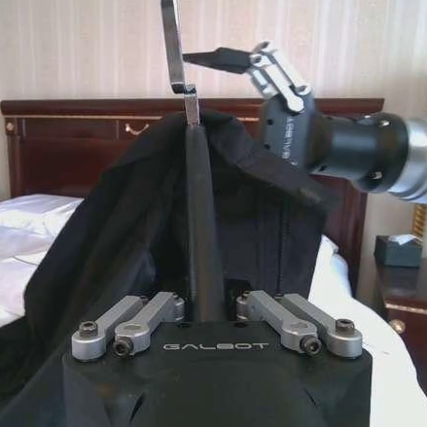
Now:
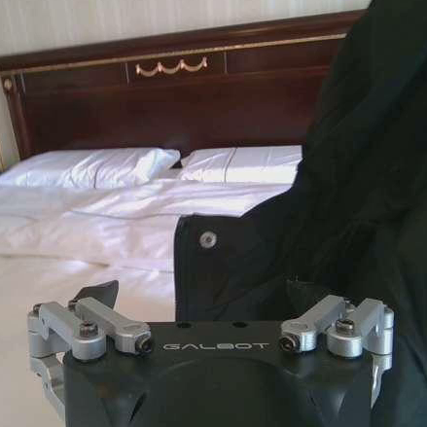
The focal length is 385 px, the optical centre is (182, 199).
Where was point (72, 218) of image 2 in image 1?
[10, 264]
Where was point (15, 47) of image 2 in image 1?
[23, 94]
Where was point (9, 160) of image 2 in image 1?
[1, 195]
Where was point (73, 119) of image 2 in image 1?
[63, 166]
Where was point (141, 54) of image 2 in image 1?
[132, 115]
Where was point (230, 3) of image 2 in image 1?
[218, 78]
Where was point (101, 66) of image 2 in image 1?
[95, 121]
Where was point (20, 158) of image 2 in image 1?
[11, 195]
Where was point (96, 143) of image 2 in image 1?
[82, 191]
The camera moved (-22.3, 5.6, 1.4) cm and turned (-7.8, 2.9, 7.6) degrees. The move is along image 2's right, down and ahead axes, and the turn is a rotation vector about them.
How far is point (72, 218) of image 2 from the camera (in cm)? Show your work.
Match in image 1: (10, 264)
Lens distortion: small
Without the rotation = (10, 264) rotated by (7.8, -2.9, -7.6) degrees = (-4, 236)
Parallax in x = -4 - 72 = -76 px
Pixels from centre = -4 - 182 = -186 px
Depth = (focal length · move right - pixels from centre · move ahead) / parallax = (385 · (-22.3) - (-186) · 1.4) / (-76) = (-8585.5 - (-260.4)) / (-76) = -8325.1 / (-76) = 109.5 cm
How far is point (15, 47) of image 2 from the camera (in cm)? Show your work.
Match in image 1: (23, 94)
Lens distortion: small
Without the rotation = (23, 94) rotated by (7.8, -2.9, -7.6) degrees = (-25, 57)
Parallax in x = -25 - 15 = -40 px
Pixels from centre = -25 - 182 = -207 px
Depth = (focal length · move right - pixels from centre · move ahead) / parallax = (385 · (-22.3) - (-207) · 1.4) / (-40) = (-8585.5 - (-289.8)) / (-40) = -8295.7 / (-40) = 207.4 cm
